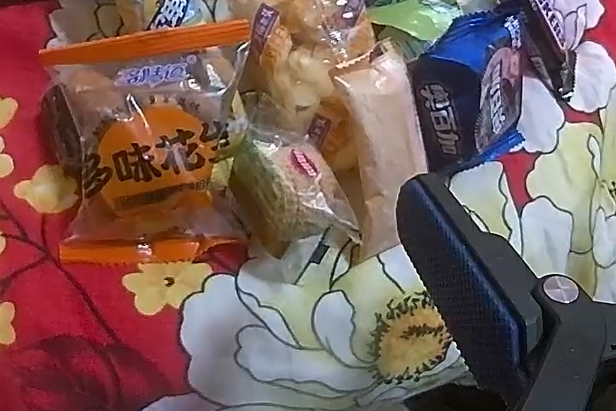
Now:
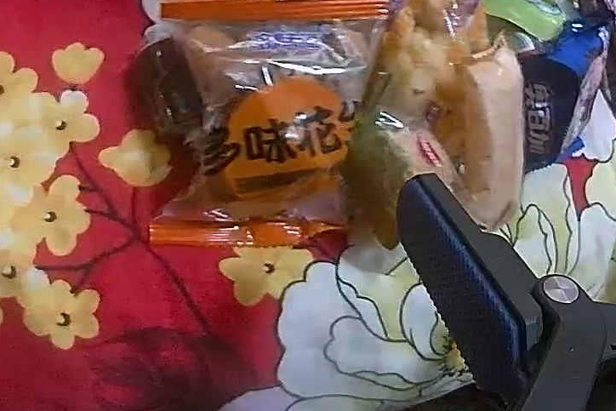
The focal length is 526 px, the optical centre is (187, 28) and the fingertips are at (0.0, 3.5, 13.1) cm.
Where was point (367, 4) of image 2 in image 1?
[230, 32]
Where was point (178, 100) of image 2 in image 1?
[70, 136]
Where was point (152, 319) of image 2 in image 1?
[63, 328]
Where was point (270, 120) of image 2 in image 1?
[133, 145]
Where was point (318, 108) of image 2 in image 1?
[180, 130]
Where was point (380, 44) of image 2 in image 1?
[249, 67]
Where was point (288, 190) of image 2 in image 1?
[163, 206]
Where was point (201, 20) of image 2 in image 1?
[79, 64]
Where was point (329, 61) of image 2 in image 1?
[191, 88]
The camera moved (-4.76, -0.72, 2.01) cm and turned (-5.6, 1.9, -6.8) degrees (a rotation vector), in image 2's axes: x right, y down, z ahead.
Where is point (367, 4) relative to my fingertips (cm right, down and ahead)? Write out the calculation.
Same point in image 1: (230, 32)
Lens distortion: small
Corrected for the turn = (230, 32) rotated by (5.6, -1.9, 6.8) degrees = (215, -15)
Parallax in x = 215 − 367 = -152 px
Pixels from centre = 215 − 187 = 28 px
Depth = (focal length × move right − pixels from centre × move ahead) / parallax = (526 × (-4.76) − 28 × 2.01) / (-152) = (-2503.76 − 56.28) / (-152) = -2560.04 / (-152) = 16.8 cm
Right of the camera ≈ 6.0 cm
Down from the camera ≈ -0.8 cm
From the fingertips = (right, down, depth) − fingertips = (6.0, -0.8, 16.8) − (0.0, 3.5, 13.1) = (6.0, -4.3, 3.7) cm
Between the fingers? no
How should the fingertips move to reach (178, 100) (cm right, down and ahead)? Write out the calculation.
Same point in image 1: (70, 136)
Lens distortion: small
Corrected for the turn = (70, 136) rotated by (5.6, -1.9, 6.8) degrees = (44, 69)
Parallax in x = 44 − 178 = -134 px
Pixels from centre = 44 − 187 = -143 px
Depth = (focal length × move right − pixels from centre × move ahead) / parallax = (526 × (-4.76) − (-143) × 2.01) / (-134) = (-2503.76 − (-287.43)) / (-134) = -2216.33 / (-134) = 16.5 cm
Right of the camera = (x − centre x) × depth / focal length = (178 − 187) × 16.5 / 526 = -0.3 cm
Down from the camera = (y − centre y) × depth / focal length = (100 − 28) × 16.5 / 526 = 2.3 cm
From the fingertips = (right, down, depth) − fingertips = (-0.3, 2.3, 16.5) − (0.0, 3.5, 13.1) = (-0.3, -1.2, 3.4) cm
Between the fingers? no
